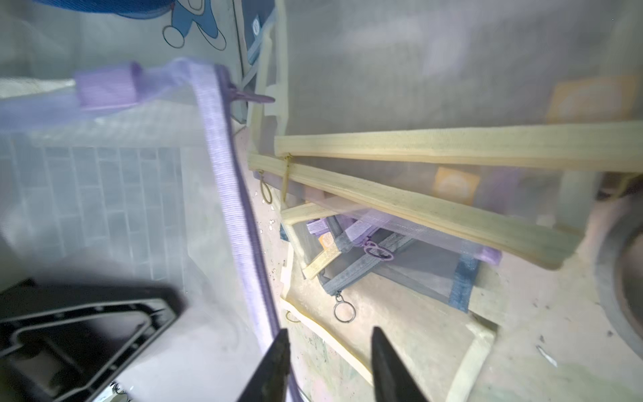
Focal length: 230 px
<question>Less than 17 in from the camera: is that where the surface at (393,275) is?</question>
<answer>yes</answer>
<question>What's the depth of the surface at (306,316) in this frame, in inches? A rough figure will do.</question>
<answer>about 11 in</answer>
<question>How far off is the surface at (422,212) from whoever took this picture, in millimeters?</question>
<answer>about 121 mm</answer>
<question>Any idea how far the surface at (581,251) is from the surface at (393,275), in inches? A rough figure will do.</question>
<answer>about 5 in</answer>
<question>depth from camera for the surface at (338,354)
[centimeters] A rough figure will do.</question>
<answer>about 26 cm</answer>
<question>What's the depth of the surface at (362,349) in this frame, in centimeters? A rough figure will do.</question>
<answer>about 24 cm</answer>
